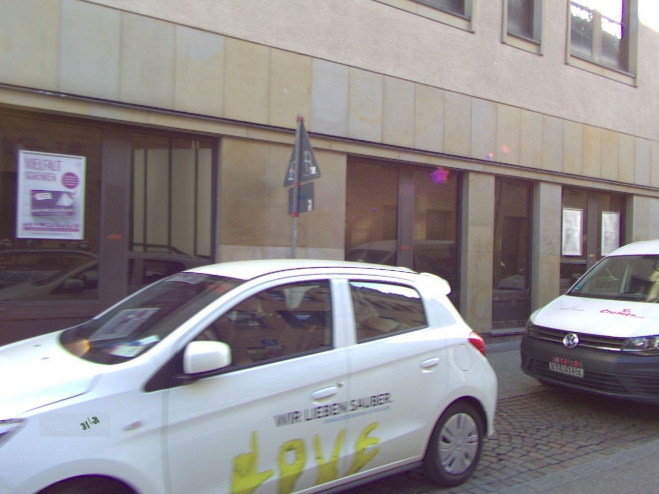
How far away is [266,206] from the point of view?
6294mm

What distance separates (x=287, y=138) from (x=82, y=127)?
2.45m

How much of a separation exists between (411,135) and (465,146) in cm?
116

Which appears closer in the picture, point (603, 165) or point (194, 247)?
point (194, 247)

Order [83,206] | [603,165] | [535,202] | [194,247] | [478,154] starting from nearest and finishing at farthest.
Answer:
[83,206], [194,247], [478,154], [535,202], [603,165]

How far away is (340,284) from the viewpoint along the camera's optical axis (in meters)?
3.08

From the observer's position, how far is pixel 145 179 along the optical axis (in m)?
5.63

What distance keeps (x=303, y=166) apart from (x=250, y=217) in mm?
895

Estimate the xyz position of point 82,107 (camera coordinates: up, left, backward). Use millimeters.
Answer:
(1417, 2601, -5081)

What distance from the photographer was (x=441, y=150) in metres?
8.00

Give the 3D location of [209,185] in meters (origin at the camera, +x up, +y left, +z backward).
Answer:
(0.72, 1.48, -6.05)

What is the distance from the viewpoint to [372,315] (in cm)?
388

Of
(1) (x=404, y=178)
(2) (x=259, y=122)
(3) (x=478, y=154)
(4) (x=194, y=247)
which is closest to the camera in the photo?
(2) (x=259, y=122)

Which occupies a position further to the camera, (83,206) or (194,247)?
(194,247)

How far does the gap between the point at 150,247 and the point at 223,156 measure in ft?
4.46

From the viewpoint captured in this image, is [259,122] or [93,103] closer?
[93,103]

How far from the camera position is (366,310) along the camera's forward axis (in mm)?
3814

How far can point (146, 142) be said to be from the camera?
224 inches

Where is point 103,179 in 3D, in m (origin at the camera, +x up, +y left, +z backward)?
(0.71, 2.50, -5.34)

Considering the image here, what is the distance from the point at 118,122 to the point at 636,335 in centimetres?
566

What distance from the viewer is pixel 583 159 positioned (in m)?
10.0

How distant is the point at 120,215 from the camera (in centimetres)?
551

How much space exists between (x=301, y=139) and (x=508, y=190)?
4.62m
